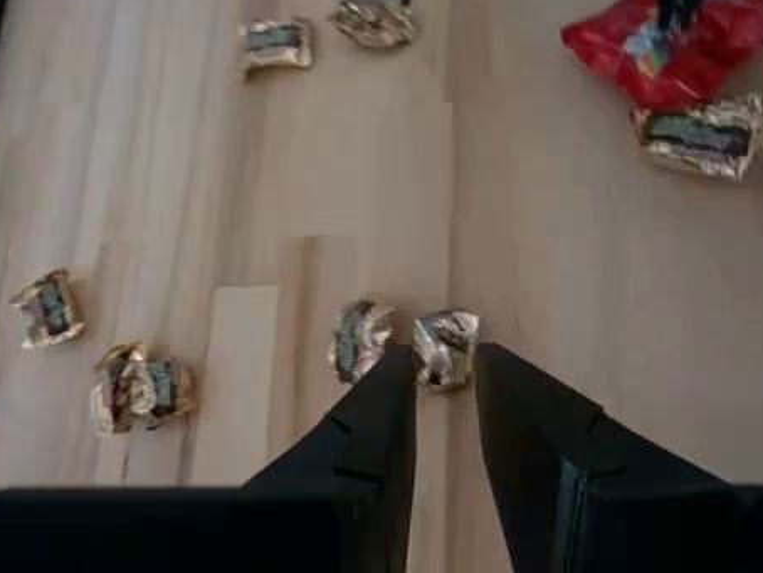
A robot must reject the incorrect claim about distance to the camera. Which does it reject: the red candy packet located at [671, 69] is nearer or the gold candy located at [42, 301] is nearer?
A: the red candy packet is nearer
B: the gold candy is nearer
B
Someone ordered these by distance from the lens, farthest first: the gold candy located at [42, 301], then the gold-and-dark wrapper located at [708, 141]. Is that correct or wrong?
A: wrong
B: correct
B
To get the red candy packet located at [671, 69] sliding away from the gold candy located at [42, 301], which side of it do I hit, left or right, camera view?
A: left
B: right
A
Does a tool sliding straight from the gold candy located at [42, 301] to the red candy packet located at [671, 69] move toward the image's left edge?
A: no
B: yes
A
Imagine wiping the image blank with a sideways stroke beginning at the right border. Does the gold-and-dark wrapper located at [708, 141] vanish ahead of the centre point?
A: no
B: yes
B
